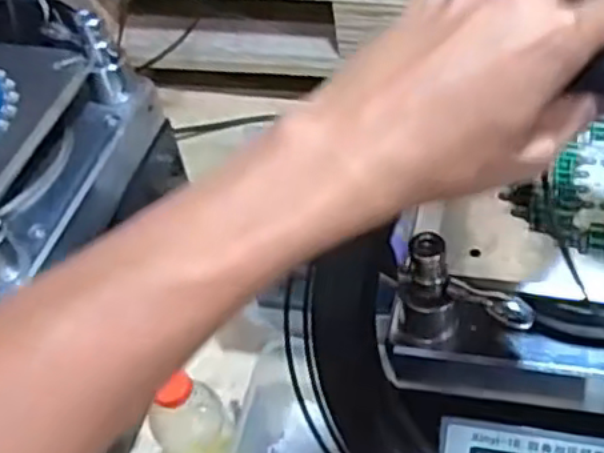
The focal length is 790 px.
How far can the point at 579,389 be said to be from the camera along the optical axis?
48.8 centimetres

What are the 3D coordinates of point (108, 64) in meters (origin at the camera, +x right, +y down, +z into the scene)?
(-0.135, -0.116, 0.603)

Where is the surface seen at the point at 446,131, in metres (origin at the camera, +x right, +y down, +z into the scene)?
(0.055, -0.036, 0.296)

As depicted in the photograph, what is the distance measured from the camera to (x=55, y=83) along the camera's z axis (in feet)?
1.925

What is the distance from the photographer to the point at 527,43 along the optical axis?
28.8cm

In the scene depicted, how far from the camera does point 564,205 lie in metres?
0.437

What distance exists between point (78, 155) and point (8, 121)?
0.169 feet

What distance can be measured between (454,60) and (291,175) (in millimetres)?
75

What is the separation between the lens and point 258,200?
29.0 cm

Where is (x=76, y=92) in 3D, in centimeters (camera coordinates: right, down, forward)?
(-15.4, -9.3, 58.9)

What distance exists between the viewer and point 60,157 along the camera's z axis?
577 mm

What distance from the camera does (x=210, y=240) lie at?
285mm

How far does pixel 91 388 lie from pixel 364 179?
0.381ft

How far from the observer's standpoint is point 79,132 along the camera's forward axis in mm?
597

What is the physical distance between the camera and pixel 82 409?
0.896 feet
